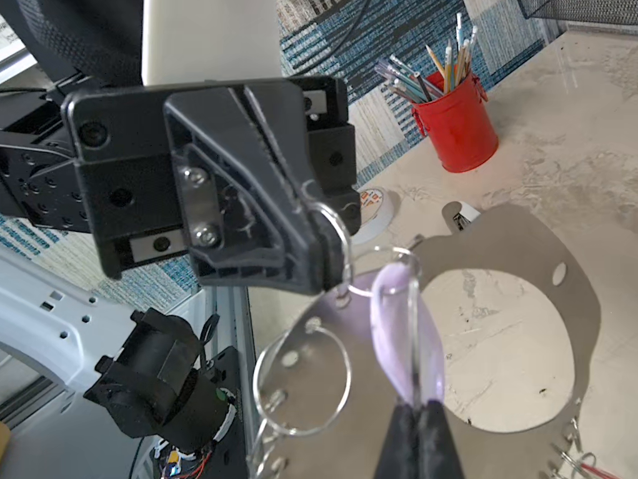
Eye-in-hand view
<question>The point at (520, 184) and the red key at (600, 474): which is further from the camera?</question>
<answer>The more distant is the point at (520, 184).</answer>
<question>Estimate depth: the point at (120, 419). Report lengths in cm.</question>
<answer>46 centimetres, roughly.</answer>
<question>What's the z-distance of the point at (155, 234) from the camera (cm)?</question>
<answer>Somewhere near 17 centimetres.</answer>
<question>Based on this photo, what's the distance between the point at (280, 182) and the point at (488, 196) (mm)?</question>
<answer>About 448 millimetres, straight-line.</answer>
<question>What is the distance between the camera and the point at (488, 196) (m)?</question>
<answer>About 0.51 metres.</answer>
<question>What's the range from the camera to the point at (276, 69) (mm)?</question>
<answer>177 millimetres from the camera.</answer>
